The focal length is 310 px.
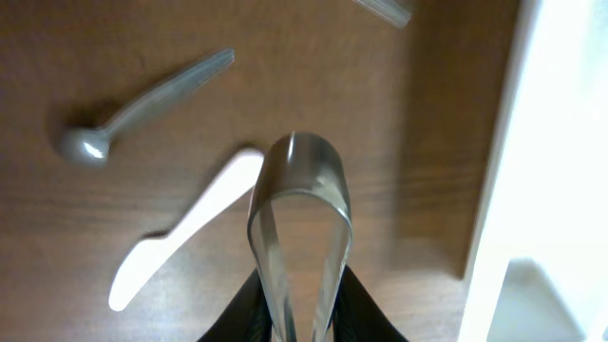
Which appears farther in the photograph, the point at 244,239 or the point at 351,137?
the point at 244,239

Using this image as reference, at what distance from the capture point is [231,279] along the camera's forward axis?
24.0cm

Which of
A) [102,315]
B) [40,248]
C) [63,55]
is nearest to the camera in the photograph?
[63,55]

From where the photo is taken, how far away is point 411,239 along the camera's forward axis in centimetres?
23.1

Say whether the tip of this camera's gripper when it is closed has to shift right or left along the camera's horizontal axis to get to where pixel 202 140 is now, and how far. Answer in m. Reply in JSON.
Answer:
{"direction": "left", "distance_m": 0.065}

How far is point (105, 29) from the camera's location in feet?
0.561

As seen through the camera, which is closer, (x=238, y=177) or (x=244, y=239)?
(x=238, y=177)

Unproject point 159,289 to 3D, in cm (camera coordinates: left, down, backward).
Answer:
(11.5, 9.3, -24.2)

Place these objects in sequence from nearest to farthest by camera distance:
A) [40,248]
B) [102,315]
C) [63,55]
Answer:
[63,55] < [40,248] < [102,315]

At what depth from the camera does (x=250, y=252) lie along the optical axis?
0.757 ft

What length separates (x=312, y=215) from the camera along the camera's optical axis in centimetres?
22.0

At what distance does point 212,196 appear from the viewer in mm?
204

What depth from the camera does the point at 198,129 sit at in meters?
0.194

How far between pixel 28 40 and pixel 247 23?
12.3 cm

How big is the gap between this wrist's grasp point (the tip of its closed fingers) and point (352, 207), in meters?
0.129

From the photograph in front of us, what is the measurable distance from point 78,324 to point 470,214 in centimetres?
32.5

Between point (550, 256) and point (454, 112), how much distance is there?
0.136 metres

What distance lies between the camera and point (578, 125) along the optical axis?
197mm

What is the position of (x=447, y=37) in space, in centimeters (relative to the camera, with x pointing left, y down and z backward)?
(-8.3, -7.8, -17.9)

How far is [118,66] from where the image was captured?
178mm

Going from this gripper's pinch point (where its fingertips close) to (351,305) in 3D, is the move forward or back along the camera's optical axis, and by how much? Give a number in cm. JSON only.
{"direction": "back", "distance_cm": 2.8}

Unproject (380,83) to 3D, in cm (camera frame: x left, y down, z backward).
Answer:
(-4.6, -5.4, -18.7)

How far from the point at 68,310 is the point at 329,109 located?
0.856 ft

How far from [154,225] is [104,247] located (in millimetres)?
44

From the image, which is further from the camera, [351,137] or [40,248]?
[40,248]

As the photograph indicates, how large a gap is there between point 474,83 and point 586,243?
0.132 m

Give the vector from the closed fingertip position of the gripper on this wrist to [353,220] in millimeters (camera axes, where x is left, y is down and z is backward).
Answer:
(-36, 2, -129)
